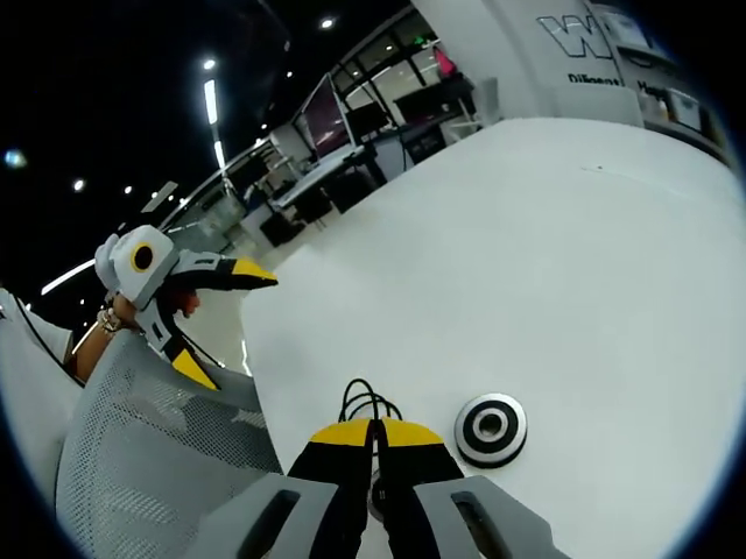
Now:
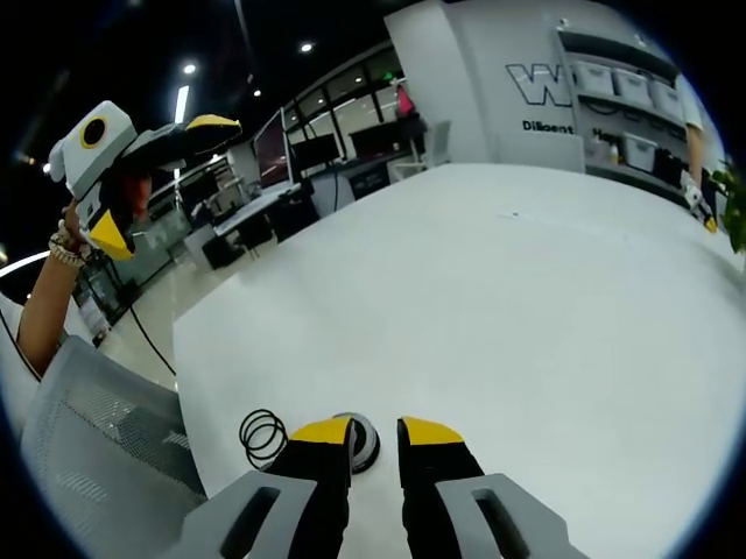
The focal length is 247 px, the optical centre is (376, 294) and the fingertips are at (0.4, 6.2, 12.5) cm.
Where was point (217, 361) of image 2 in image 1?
[294, 341]
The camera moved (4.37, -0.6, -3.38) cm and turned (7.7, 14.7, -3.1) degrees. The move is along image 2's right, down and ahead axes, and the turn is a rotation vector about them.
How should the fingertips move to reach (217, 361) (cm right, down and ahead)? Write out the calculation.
Match in image 1: (294, 341)
Lens distortion: too large to triangulate
Depth by eye ~ 27.3 cm
Right of the camera ~ -21.4 cm
Down from the camera ~ 9.0 cm
Offset = (right, down, depth) - fingertips = (-21.4, 9.0, 27.3) - (0.4, 6.2, 12.5) = (-21.8, 2.8, 14.8) cm
Between the fingers? no
